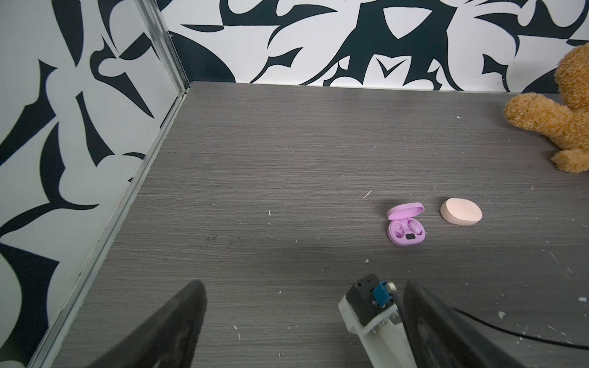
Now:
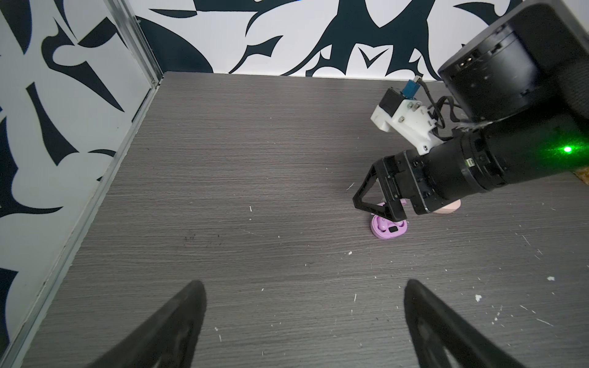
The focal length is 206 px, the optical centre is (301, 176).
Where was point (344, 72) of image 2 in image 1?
[362, 82]
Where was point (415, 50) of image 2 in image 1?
[434, 60]
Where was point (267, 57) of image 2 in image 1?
[287, 68]
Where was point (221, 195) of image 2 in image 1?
[242, 198]
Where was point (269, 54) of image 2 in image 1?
[288, 65]
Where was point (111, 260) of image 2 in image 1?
[141, 255]
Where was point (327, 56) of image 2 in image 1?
[345, 67]
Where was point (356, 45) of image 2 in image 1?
[374, 56]
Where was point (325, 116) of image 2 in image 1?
[342, 125]
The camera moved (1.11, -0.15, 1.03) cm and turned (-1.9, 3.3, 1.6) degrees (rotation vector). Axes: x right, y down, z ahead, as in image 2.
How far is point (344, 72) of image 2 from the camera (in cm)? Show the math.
Match in image 1: (362, 82)
Lens distortion: small, but non-square pixels can throw off triangulation
Depth: about 61.5 cm
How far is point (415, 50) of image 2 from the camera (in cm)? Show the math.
Match in image 1: (434, 60)
Lens distortion: small, but non-square pixels can throw off triangulation
Depth: about 58.1 cm
